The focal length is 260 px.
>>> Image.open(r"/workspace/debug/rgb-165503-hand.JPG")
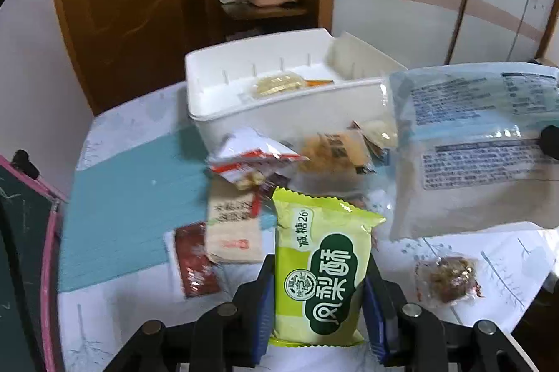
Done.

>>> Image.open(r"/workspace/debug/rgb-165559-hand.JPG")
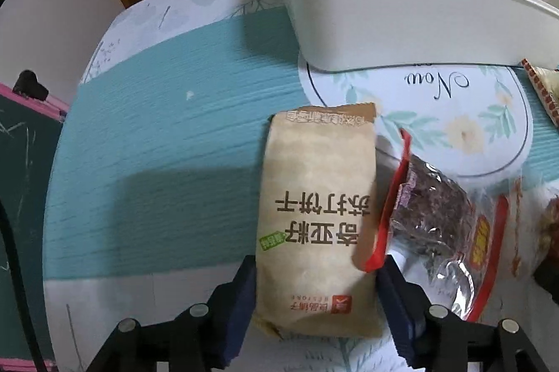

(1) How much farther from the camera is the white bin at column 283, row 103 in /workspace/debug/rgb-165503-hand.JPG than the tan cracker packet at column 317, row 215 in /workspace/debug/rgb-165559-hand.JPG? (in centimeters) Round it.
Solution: 16 centimeters
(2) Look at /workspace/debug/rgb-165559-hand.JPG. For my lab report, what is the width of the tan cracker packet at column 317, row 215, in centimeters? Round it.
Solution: 6 centimeters
